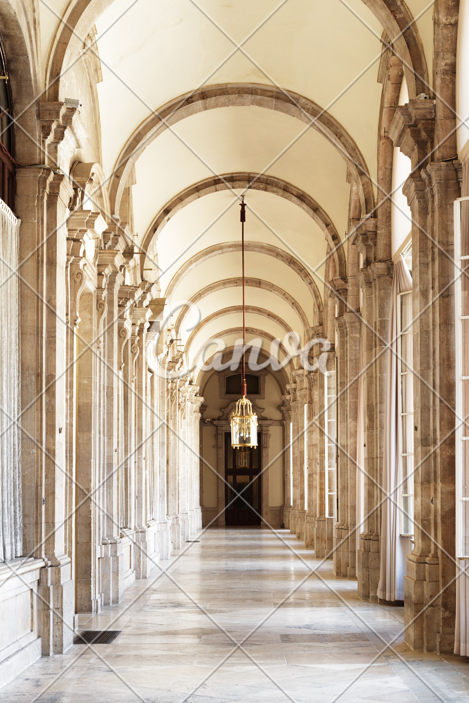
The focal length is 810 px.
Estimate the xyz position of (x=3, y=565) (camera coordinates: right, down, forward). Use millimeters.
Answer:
(-1808, 1674, 6409)

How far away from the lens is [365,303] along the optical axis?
35.4 ft

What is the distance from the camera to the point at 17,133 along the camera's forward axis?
735 cm

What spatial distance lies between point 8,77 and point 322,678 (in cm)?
542

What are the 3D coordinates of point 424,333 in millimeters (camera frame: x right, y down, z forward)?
(1739, -167, 7431)

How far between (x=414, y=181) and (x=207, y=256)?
37.0 feet

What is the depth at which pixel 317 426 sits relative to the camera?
17363mm

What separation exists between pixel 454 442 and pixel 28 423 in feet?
12.2

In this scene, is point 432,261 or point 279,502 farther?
point 279,502

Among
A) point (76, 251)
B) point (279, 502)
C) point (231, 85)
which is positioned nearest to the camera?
point (76, 251)

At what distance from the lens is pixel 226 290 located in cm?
2364

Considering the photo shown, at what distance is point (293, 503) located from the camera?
2706 centimetres

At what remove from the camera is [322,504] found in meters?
16.7

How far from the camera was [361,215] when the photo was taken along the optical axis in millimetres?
11913

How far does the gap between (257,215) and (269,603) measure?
8.94 m

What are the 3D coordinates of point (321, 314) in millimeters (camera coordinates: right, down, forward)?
(1954, -838, 18203)

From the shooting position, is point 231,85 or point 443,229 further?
point 231,85

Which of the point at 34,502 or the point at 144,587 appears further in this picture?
the point at 144,587

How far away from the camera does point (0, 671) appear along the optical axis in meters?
5.95

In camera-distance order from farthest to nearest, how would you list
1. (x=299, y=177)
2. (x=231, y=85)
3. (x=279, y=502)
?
(x=279, y=502) > (x=299, y=177) > (x=231, y=85)

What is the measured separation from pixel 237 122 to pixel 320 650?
832cm

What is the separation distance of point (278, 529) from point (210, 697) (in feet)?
81.6

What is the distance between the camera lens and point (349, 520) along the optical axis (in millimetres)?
12425
